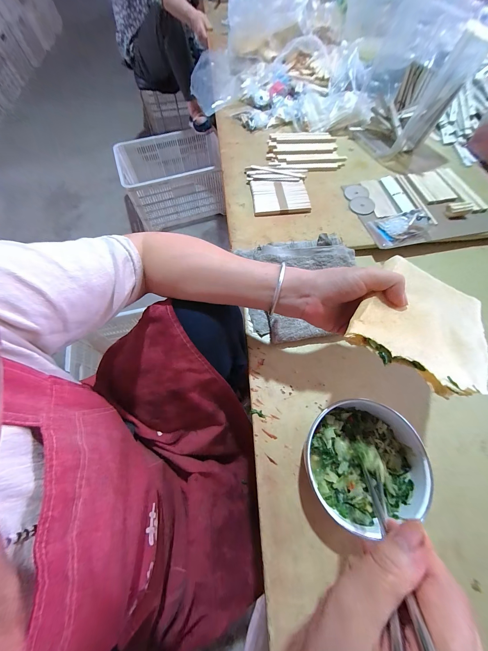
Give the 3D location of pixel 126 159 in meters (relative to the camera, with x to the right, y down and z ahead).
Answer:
(-0.746, -1.058, 1.468)

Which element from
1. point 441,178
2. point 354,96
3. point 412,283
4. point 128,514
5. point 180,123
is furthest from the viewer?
point 180,123

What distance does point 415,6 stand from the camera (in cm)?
83.8

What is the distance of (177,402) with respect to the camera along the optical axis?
13.99 inches

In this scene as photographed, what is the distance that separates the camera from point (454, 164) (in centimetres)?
58.2

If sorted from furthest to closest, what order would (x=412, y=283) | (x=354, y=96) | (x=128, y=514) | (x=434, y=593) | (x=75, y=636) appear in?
1. (x=354, y=96)
2. (x=412, y=283)
3. (x=128, y=514)
4. (x=75, y=636)
5. (x=434, y=593)

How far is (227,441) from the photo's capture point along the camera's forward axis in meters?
0.442

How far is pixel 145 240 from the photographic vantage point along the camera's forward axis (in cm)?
29.7

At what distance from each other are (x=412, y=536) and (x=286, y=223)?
49.6cm

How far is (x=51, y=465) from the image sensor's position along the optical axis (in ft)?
0.595

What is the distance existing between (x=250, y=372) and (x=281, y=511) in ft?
0.617

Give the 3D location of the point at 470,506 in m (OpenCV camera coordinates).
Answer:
(0.295, 0.235, 0.300)

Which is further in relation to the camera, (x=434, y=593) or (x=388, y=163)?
(x=388, y=163)

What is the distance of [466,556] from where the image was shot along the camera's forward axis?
27.9 cm

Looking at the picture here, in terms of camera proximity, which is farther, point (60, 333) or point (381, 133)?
point (381, 133)

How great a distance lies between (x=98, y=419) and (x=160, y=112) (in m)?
2.341

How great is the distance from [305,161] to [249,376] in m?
0.553

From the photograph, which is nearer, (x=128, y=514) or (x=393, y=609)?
(x=393, y=609)

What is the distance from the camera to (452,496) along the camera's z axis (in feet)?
1.002

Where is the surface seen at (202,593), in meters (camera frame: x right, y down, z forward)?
(-0.065, 0.420, 0.361)

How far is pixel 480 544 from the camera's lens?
28.3 cm

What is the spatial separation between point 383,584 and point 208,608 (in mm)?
431

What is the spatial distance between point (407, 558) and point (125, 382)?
0.370m
